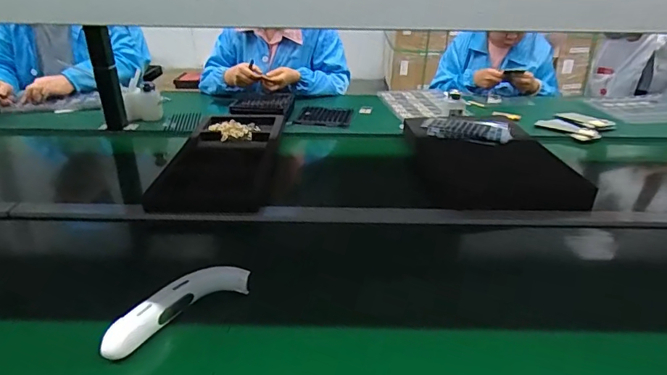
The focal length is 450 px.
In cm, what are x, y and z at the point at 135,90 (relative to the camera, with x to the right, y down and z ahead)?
(-57.8, -28.2, 133.2)

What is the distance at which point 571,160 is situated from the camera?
1874 millimetres

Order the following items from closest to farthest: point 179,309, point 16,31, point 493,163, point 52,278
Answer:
point 179,309, point 493,163, point 52,278, point 16,31

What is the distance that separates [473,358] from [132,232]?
3.834 ft

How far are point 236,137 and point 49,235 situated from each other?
653 millimetres

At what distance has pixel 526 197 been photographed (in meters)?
1.158

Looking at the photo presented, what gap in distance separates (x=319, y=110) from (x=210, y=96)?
41.9 cm

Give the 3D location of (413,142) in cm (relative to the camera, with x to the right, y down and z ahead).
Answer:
(21.2, -11.8, 119.4)

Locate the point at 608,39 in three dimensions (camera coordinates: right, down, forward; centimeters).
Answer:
(110.1, -59.4, 180.0)

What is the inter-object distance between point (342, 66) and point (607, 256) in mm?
1323

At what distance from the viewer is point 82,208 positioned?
1.157 m

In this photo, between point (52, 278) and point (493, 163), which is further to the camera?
point (52, 278)

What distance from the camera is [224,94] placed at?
156.2 centimetres

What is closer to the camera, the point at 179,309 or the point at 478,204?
the point at 179,309

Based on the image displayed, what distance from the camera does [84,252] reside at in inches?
55.23

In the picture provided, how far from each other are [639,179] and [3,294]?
2.329m

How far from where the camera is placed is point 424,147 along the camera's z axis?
1.203 m

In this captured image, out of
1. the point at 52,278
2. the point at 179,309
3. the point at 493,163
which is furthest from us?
the point at 52,278

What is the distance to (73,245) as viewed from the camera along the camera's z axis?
1384 millimetres

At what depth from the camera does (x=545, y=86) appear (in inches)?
69.15

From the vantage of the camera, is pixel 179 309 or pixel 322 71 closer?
pixel 179 309

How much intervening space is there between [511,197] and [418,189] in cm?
24.2

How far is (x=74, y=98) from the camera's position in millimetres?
1478
